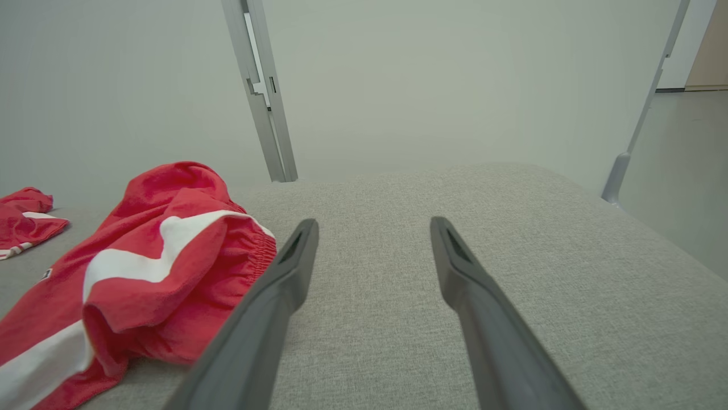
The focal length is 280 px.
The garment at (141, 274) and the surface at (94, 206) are 40cm apart.
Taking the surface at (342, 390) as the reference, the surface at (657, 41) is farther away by 48cm.
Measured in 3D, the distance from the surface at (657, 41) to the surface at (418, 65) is 61cm.
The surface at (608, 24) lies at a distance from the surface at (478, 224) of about 71cm.
